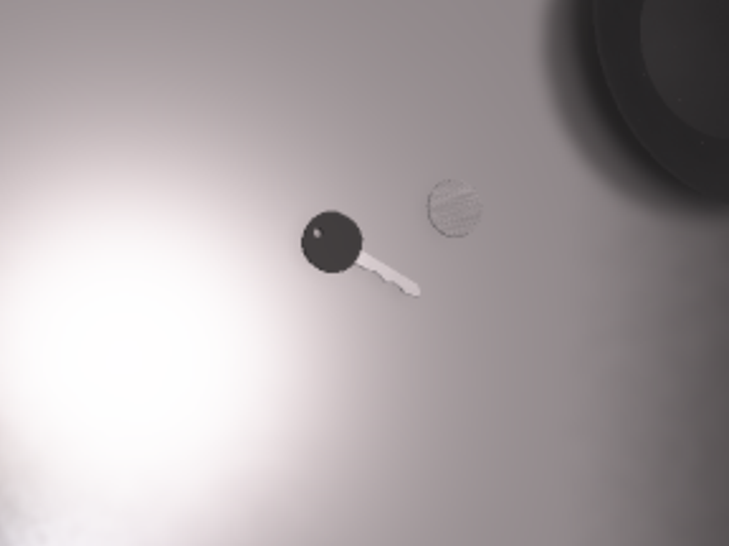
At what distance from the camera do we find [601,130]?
0.472m

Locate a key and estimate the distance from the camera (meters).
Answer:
[345,251], 0.417 meters

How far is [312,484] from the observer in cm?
40.5

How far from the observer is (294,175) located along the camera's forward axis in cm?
41.7

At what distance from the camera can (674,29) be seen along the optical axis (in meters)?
0.488

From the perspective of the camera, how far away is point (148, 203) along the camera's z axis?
0.393 m

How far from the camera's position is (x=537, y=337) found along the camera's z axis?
44.9 centimetres

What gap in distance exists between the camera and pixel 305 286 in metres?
0.413
